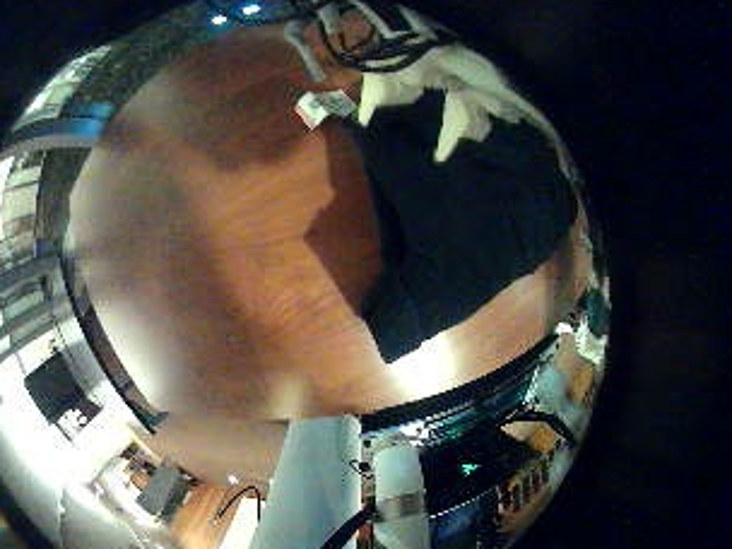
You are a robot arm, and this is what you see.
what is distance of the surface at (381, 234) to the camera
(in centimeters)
15.6cm

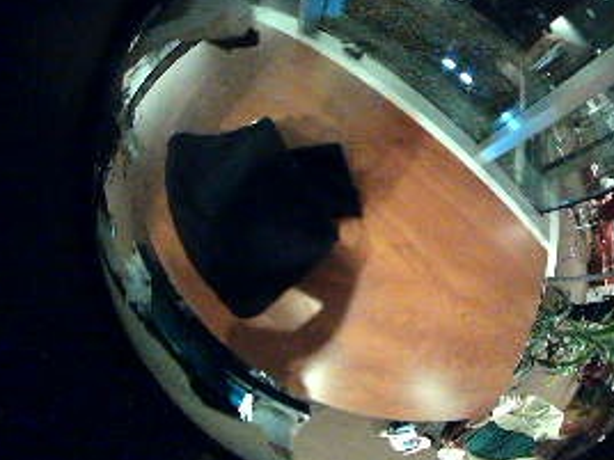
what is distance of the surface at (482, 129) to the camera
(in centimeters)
42.3cm

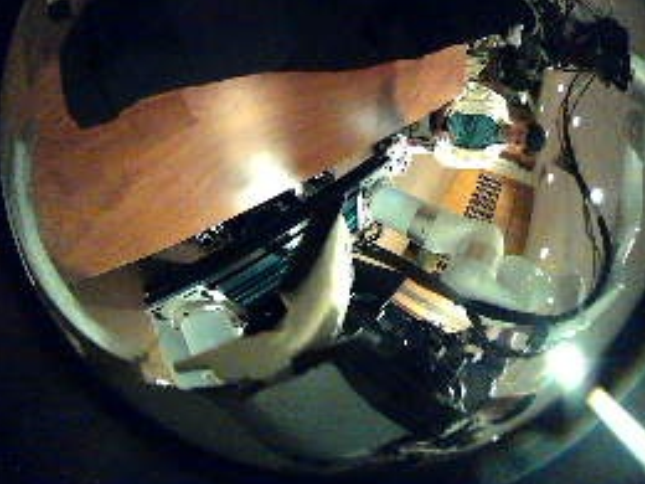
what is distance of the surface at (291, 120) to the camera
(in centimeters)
15.1cm

